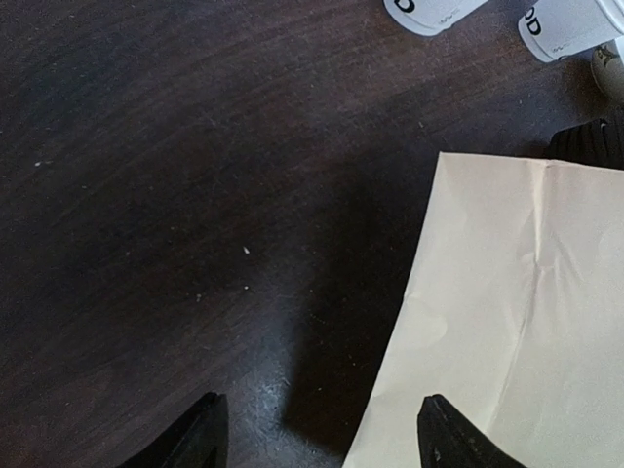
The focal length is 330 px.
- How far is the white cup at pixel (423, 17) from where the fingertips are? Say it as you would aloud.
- Twenty-six centimetres.
